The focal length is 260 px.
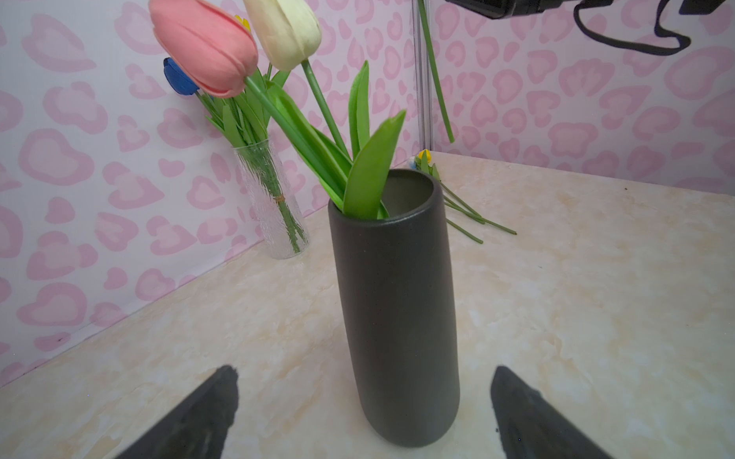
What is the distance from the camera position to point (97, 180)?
1.297ft

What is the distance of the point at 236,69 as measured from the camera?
0.406 ft

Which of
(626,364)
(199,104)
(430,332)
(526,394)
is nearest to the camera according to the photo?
(526,394)

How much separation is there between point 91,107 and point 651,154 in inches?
37.82

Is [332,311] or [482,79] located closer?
[332,311]

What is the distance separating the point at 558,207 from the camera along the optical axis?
1.578ft

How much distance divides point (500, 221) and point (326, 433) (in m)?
0.41

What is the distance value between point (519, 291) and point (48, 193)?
0.67m

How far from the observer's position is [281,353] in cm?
33.3

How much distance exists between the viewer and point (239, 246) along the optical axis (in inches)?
22.31

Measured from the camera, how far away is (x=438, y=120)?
821 mm

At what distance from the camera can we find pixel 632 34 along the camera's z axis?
0.48 m

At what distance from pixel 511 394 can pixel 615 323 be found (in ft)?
1.02

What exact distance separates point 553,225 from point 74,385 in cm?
74.0

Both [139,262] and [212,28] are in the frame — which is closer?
[212,28]

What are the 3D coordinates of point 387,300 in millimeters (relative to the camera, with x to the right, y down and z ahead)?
(11, 38, 153)

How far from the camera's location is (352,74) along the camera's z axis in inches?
25.02

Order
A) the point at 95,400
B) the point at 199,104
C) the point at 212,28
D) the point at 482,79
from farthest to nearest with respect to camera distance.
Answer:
the point at 482,79 → the point at 199,104 → the point at 95,400 → the point at 212,28

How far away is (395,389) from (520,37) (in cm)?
71.6

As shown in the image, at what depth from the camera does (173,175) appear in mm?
457

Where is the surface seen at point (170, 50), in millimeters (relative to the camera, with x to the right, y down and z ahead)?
(-90, -77, 119)

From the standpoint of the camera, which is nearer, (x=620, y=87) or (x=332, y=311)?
(x=332, y=311)

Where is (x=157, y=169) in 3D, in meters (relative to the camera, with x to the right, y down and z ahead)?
(-0.358, -0.095, 0.440)
